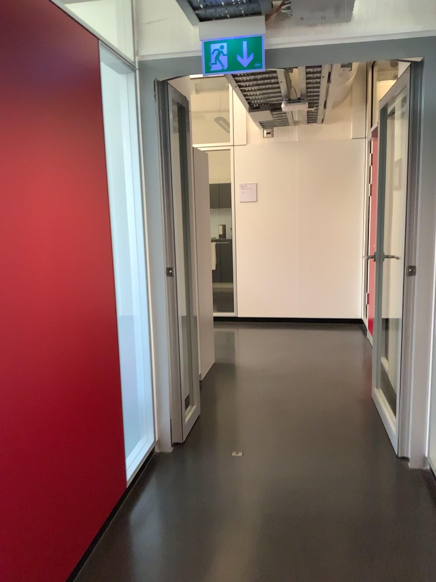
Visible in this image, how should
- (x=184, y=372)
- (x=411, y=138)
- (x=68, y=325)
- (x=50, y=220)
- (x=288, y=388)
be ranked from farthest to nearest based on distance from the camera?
(x=288, y=388) → (x=184, y=372) → (x=411, y=138) → (x=68, y=325) → (x=50, y=220)

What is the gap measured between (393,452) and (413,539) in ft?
2.36

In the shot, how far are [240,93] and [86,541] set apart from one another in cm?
324

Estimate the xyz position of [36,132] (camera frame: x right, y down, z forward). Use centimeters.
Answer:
(-60, -52, 160)

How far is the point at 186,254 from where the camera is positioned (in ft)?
10.3

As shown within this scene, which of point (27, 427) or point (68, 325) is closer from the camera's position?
point (27, 427)

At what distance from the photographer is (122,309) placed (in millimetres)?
2596

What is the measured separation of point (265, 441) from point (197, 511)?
0.78 meters

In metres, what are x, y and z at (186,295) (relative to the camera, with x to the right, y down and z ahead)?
(-0.21, 0.04, 3.17)

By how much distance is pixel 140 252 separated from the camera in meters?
2.67

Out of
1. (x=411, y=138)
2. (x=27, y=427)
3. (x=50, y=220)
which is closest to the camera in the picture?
(x=27, y=427)

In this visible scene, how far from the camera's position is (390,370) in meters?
2.73

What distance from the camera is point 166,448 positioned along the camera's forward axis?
9.40ft

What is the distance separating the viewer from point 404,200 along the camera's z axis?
249cm

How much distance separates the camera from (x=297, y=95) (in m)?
3.81

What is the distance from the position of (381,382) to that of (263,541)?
1301mm

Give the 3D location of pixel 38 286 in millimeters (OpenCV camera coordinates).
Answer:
(-603, -9, 1617)

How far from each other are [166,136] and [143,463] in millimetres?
1817

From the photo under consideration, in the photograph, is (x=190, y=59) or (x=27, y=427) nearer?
(x=27, y=427)

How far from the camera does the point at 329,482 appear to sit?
8.19 feet

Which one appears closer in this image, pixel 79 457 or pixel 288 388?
pixel 79 457

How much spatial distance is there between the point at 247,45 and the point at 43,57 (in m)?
1.13

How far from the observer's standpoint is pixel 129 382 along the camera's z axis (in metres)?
2.49
